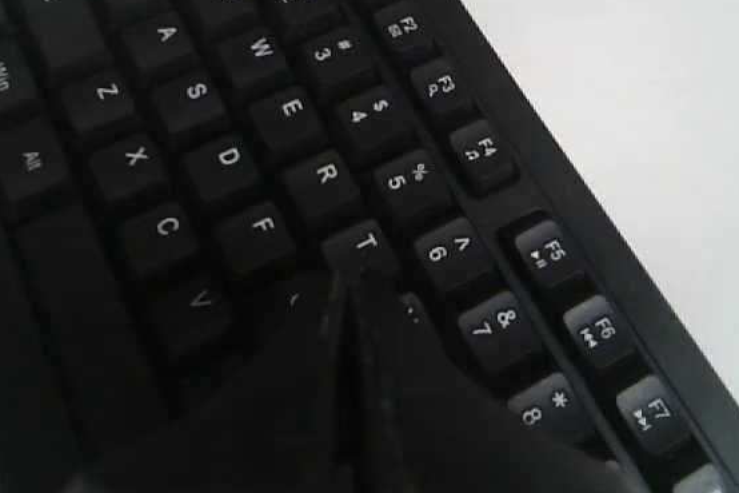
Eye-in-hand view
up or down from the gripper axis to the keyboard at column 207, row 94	up
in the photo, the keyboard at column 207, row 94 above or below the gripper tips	above
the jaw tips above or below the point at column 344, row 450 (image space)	above
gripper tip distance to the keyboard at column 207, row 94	0.073 m
